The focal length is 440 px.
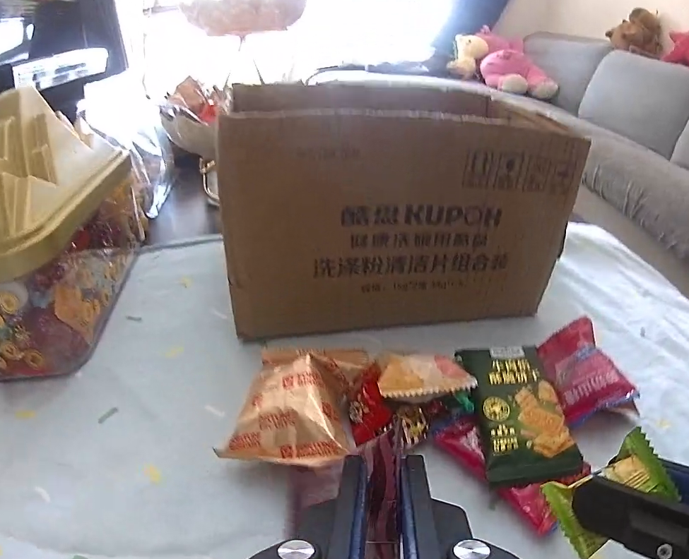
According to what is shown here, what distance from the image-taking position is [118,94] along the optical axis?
0.489 metres

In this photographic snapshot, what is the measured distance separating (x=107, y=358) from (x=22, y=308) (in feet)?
0.237

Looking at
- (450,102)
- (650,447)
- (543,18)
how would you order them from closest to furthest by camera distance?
1. (650,447)
2. (450,102)
3. (543,18)

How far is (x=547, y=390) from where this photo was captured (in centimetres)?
20.9

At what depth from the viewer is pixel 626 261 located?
421 mm

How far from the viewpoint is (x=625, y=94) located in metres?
1.560

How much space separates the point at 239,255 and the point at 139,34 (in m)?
4.205

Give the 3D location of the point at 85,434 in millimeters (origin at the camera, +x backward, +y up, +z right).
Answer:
(-211, -83, -155)

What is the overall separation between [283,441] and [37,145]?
0.270m

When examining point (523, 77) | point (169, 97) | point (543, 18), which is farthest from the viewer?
point (543, 18)

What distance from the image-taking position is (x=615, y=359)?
0.281 meters

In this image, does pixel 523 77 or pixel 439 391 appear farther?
pixel 523 77

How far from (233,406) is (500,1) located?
3.062 m

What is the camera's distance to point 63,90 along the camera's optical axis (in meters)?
1.583

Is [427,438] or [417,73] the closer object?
[427,438]

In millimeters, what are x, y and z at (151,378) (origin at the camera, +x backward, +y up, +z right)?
(-253, -58, -124)

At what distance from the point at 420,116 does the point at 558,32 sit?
9.551 ft

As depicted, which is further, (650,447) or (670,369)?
(670,369)

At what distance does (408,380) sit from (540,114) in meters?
0.238

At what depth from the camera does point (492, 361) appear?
22.9 centimetres

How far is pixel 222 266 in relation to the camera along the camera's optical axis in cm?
37.2

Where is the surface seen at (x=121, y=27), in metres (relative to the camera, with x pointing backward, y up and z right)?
(-1.964, 1.511, -1.290)

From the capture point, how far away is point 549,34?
2.295 m
